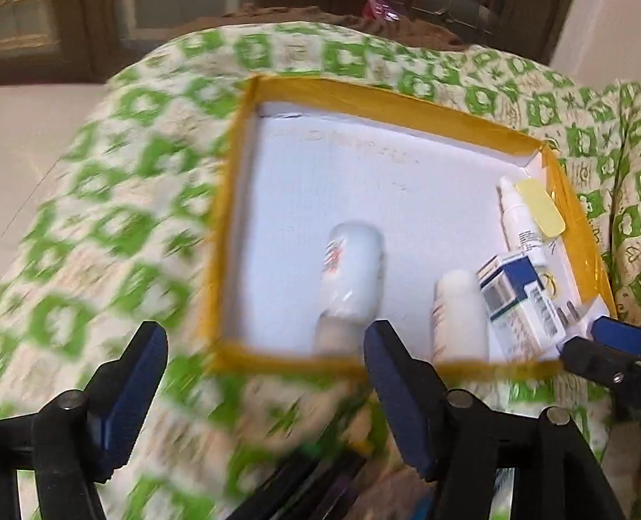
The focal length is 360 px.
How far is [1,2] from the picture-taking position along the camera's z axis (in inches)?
29.35

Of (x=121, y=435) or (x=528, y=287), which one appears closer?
(x=121, y=435)

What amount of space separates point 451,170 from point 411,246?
4.19 inches

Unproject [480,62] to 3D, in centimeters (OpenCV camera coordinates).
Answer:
(25.1, -28.3, 44.8)

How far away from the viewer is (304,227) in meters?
0.245

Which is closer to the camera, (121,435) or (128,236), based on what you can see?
(121,435)

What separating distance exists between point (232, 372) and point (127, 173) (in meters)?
0.170

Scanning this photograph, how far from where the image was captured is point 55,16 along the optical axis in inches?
33.66

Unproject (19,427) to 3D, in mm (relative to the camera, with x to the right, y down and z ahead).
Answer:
(-66, 41, 55)

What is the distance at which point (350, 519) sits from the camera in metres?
0.157

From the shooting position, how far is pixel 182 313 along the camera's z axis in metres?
0.193

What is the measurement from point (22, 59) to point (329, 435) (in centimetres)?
175.2

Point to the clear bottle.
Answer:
[351,282]

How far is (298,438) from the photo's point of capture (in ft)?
0.580

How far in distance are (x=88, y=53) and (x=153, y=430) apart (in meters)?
1.434

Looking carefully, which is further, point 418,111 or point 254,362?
point 418,111

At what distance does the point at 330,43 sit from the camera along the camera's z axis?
303 mm

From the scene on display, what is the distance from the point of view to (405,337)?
0.222 meters

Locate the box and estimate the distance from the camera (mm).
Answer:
(376, 94), 293 mm
